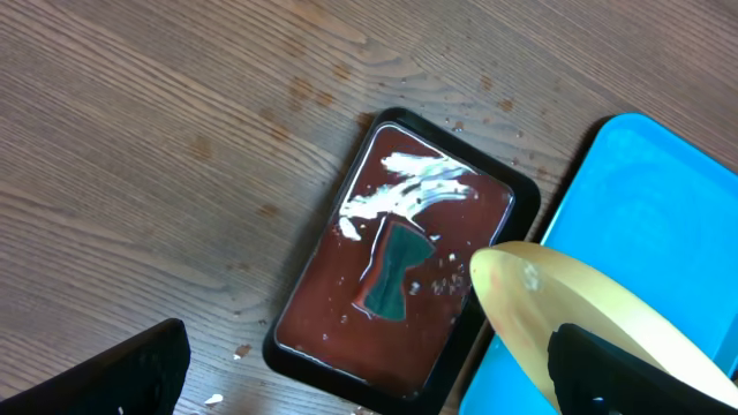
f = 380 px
Operator: what is distance of the spot at pixel x=301, y=390 to the camera
Use centimetres. A rough figure will do. Just the number.
Robot: 38
Operator: Find the depth of the spot at pixel x=246, y=37. Use centimetres. A rough figure will do. Just the number.
Robot: 36
Operator: What's the z-distance of the spot at pixel x=539, y=23 from the camera? Use centimetres. A rough figure will do. Just the number.
Robot: 40
Operator: Is the spot at pixel x=293, y=287 nearer than 70 centimeters to the camera or not? Yes or no?
Robot: yes
Operator: What's the straight distance from the spot at pixel x=250, y=102 over to the spot at pixel x=246, y=37? Use centimetres. A rough figure will do. Just the number.
Robot: 6
Operator: distance from camera to the spot at pixel x=250, y=102? Use centimetres. A rough figure will do. Just the number.
Robot: 36
Operator: Quick one: depth of the spot at pixel x=295, y=203? Use centimetres. A rough figure will do. Just the number.
Robot: 37
